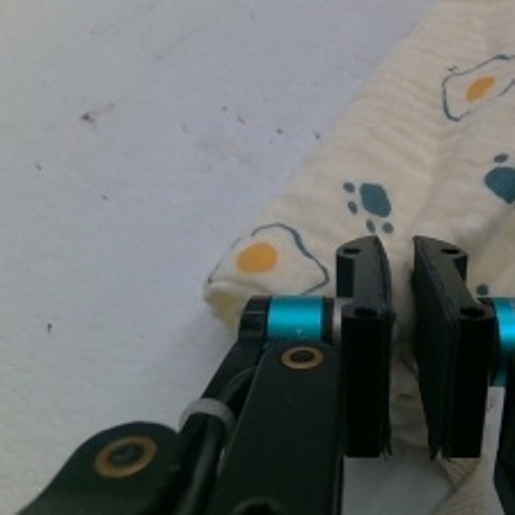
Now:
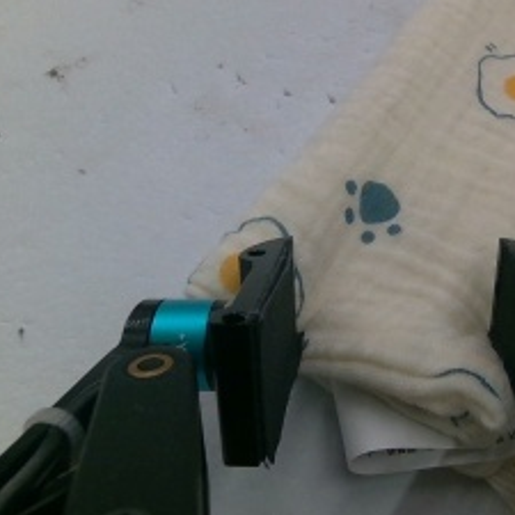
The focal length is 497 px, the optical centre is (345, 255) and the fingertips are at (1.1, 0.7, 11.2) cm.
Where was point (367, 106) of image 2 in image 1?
[352, 130]
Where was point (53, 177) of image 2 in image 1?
[82, 202]
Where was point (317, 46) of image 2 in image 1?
[307, 91]
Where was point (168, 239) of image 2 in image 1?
[173, 252]
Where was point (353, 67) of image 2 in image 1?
[337, 108]
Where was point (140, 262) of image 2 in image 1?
[149, 270]
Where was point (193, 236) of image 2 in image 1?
[193, 250]
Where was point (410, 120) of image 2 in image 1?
[390, 139]
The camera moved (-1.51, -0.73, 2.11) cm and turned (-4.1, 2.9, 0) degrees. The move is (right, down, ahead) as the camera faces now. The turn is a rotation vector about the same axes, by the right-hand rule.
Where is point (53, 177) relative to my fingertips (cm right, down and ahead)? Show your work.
Same point in image 1: (82, 202)
Lens distortion: small
Corrected for the turn = (82, 202) rotated by (4.1, -2.9, 0) degrees = (46, 164)
Shift in y = 164 − 177 = -13 px
Pixels from centre = 164 − 255 = -91 px
Depth = (focal length × move down − pixels from centre × move ahead) / shift = (497 × (-0.73) − (-91) × 2.11) / (-13) = (-362.81 − (-192.01)) / (-13) = -170.8 / (-13) = 13.1 cm
Right of the camera = (x − centre x) × depth / focal length = (53 − 345) × 13.1 / 497 = -7.7 cm
Down from the camera = (y − centre y) × depth / focal length = (177 − 255) × 13.1 / 497 = -2.1 cm
Offset = (right, down, depth) − fingertips = (-7.7, -2.1, 13.1) − (1.1, 0.7, 11.2) = (-8.8, -2.8, 1.9) cm
Between the fingers? no
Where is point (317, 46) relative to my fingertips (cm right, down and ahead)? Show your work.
Same point in image 1: (307, 91)
Lens distortion: small
Corrected for the turn = (307, 91) rotated by (4.1, -2.9, 0) degrees = (280, 50)
Shift in x = 280 − 317 = -37 px
Pixels from centre = 280 − 345 = -65 px
Depth = (focal length × move right − pixels from centre × move ahead) / shift = (497 × (-1.51) − (-65) × 2.11) / (-37) = (-750.47 − (-137.15)) / (-37) = -613.32 / (-37) = 16.6 cm
Right of the camera = (x − centre x) × depth / focal length = (317 − 345) × 16.6 / 497 = -0.9 cm
Down from the camera = (y − centre y) × depth / focal length = (46 − 255) × 16.6 / 497 = -7.0 cm
Offset = (right, down, depth) − fingertips = (-0.9, -7.0, 16.6) − (1.1, 0.7, 11.2) = (-2.0, -7.7, 5.4) cm
Between the fingers? no
